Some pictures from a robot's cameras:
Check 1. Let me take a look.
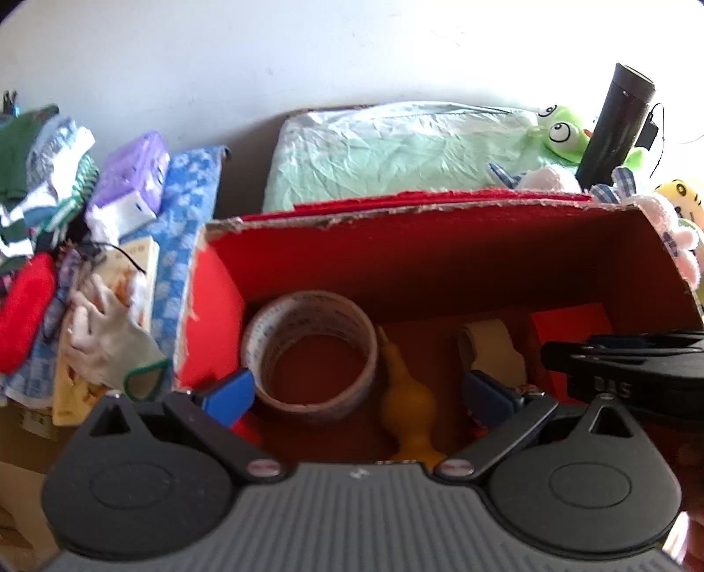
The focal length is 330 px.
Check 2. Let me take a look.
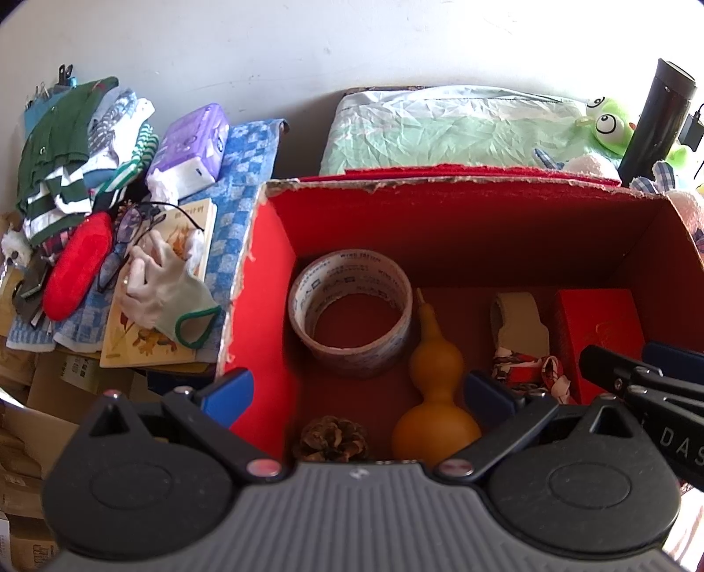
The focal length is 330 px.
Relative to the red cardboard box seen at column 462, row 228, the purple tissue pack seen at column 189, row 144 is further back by 160 millimeters.
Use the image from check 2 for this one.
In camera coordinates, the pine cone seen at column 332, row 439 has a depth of 194 millimeters.
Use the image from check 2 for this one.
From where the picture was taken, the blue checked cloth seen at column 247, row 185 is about 400 millimeters away.
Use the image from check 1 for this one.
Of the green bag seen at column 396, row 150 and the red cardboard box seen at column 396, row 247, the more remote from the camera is the green bag.
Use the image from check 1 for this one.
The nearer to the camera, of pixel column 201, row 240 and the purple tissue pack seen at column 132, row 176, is pixel column 201, row 240.
